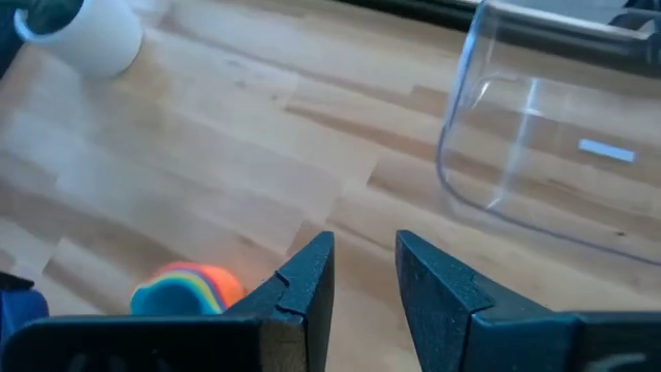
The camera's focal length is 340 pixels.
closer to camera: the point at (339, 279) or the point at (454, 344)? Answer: point at (454, 344)
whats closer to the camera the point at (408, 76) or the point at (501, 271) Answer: point at (501, 271)
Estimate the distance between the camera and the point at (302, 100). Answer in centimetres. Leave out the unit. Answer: 35.5
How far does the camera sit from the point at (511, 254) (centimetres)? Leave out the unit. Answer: 28.3
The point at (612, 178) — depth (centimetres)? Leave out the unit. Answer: 28.1
